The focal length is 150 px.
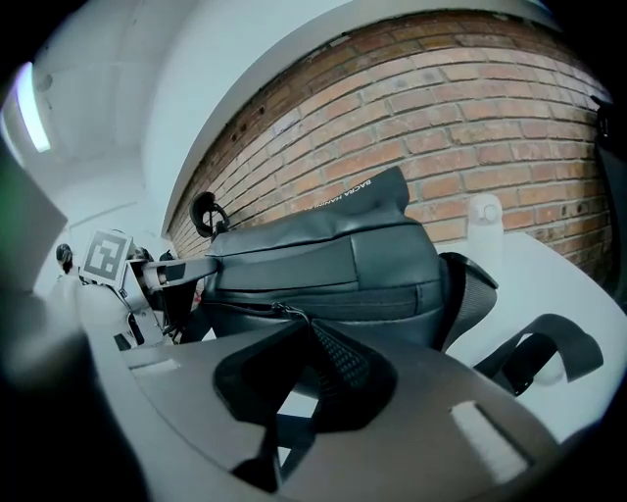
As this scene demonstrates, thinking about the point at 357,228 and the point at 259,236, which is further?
the point at 259,236

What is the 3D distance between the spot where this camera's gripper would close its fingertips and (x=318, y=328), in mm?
16

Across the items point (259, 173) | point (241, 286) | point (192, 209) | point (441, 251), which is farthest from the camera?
point (259, 173)

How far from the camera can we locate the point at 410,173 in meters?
0.31

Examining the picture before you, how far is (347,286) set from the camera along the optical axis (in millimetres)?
99

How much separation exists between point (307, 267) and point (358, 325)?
0.204ft

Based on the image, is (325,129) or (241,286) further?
(325,129)

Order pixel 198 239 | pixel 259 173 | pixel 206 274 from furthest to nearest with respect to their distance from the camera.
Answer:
pixel 198 239
pixel 259 173
pixel 206 274

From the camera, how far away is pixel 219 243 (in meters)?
0.21

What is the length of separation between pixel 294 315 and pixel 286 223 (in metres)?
0.09

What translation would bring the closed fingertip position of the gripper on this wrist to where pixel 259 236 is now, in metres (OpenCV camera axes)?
(-0.057, -0.067, 0.064)

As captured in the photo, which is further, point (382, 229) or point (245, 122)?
point (245, 122)

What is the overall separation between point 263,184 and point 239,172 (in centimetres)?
16.6

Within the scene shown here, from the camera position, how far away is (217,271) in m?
0.20

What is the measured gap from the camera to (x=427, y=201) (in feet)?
1.04

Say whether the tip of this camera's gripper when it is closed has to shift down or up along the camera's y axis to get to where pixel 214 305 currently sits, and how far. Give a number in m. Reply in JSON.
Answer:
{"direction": "down", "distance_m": 0.022}

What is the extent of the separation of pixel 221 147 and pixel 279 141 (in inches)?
15.23

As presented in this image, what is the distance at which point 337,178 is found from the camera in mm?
411

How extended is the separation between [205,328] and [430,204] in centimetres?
54.0

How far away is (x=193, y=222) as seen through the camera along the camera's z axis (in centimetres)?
43.0

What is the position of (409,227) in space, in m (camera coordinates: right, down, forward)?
(0.063, -0.013, 0.085)

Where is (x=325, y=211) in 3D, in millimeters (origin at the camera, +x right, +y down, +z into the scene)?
(12, -34, 134)

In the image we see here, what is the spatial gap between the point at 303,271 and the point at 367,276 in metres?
0.05

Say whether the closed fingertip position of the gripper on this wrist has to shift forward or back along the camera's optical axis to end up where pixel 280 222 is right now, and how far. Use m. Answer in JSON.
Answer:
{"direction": "forward", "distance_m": 0.061}

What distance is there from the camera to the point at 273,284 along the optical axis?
140 mm

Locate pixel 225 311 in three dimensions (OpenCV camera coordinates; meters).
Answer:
(-0.105, 0.076, 0.156)

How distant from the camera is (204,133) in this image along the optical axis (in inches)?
17.97
